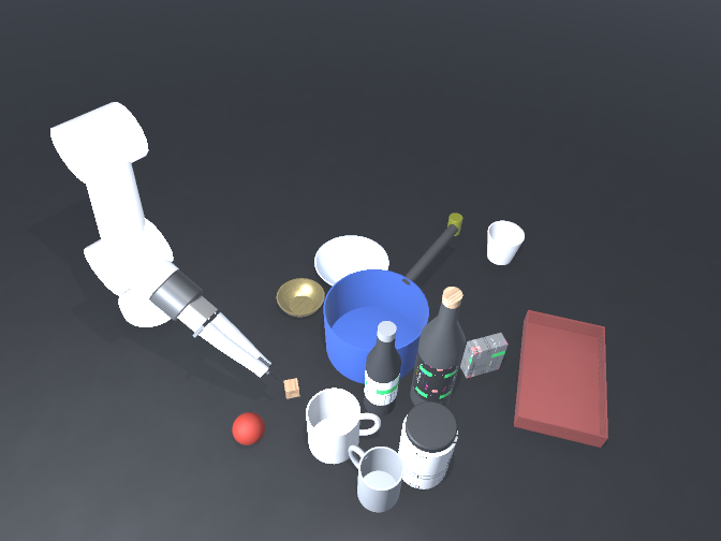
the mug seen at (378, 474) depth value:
969 millimetres
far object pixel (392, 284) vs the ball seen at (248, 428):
Pixel (392, 284)
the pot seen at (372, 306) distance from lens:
1217 millimetres
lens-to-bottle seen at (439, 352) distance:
914 millimetres
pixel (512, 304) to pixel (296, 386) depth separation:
178 millimetres
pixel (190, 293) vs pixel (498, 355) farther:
Pixel (498, 355)
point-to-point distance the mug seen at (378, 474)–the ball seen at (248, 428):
234 millimetres
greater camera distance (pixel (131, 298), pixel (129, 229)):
Pixel (131, 298)
